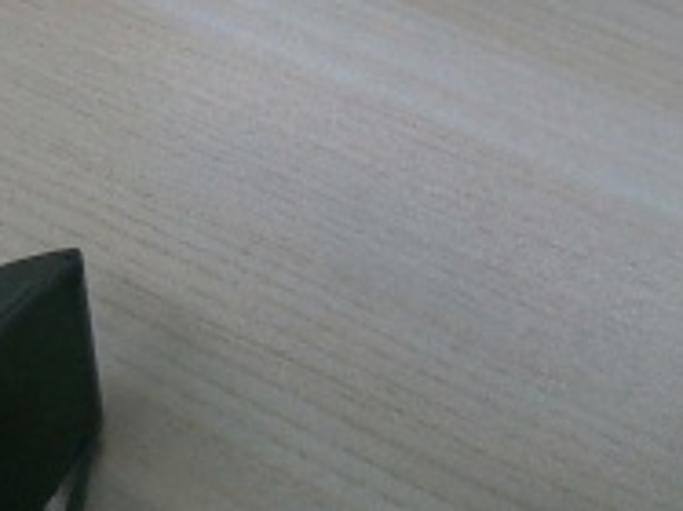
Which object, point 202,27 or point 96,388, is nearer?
point 96,388

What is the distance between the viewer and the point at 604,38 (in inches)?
4.74

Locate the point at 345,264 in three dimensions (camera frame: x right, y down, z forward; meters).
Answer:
(0.001, 0.001, 0.107)

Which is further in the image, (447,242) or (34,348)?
(447,242)

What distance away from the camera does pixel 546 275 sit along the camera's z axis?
0.104 m

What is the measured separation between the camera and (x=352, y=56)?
122 mm

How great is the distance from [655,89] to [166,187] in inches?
2.90

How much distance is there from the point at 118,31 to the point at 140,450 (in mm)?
66

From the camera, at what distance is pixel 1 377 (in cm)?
7.0

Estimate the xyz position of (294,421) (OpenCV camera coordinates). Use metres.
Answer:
(-0.006, 0.020, 0.099)

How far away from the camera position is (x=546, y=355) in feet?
0.328

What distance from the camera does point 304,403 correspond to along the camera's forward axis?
0.100m

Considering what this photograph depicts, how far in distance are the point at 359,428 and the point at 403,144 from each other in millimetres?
41

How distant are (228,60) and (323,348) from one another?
0.049 metres

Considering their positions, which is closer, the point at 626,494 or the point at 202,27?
the point at 626,494

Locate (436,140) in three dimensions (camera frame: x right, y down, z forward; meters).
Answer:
(0.014, -0.017, 0.114)

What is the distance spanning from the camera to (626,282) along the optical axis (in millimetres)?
103

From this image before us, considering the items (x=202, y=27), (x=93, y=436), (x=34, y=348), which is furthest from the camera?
(x=202, y=27)

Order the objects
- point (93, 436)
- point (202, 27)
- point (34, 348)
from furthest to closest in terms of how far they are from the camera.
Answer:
1. point (202, 27)
2. point (93, 436)
3. point (34, 348)

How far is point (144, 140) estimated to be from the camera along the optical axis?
0.388 feet

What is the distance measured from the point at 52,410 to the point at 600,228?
0.234ft

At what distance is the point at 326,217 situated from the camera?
0.110m

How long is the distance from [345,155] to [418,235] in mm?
17
